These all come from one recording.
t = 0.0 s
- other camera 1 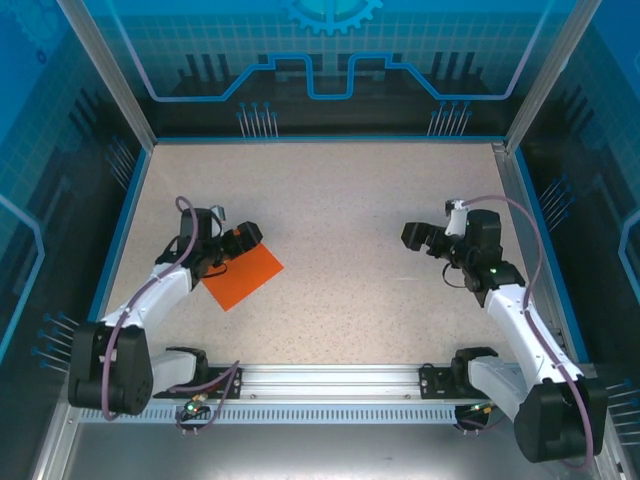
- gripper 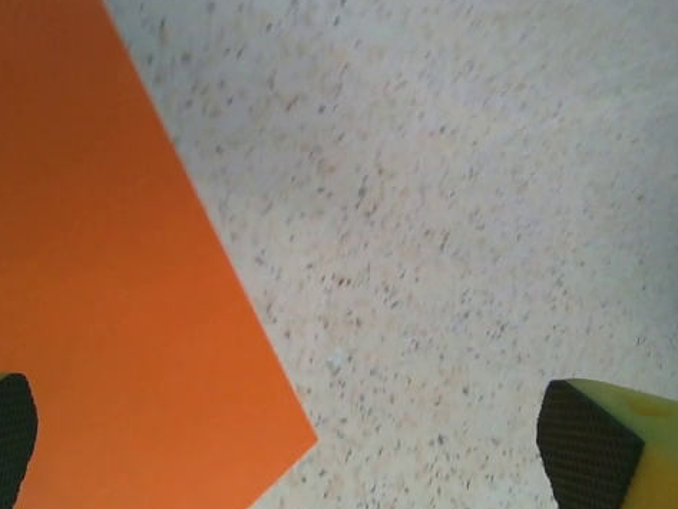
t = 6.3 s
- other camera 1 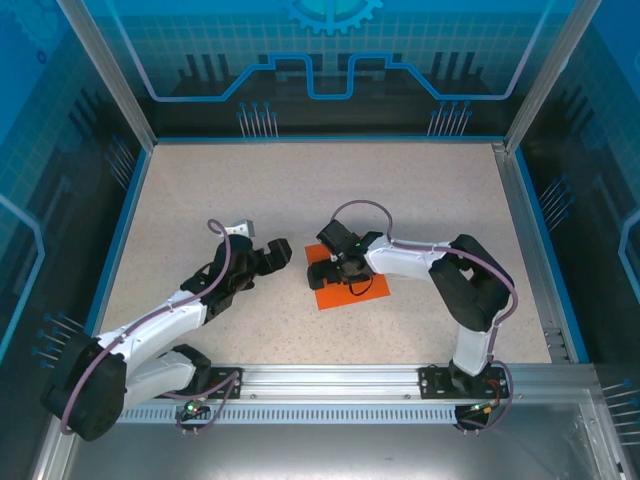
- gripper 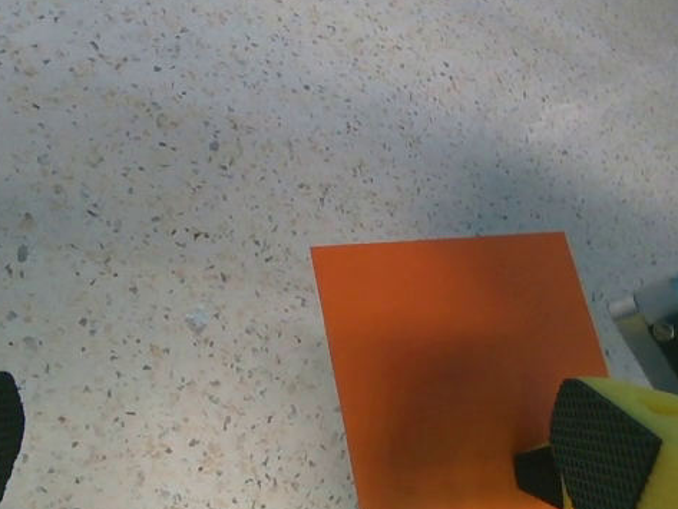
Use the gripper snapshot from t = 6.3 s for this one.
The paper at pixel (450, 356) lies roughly 188 mm from the fingertips.
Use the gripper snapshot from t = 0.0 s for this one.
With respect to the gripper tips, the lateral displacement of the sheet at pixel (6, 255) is 81 mm to the left.
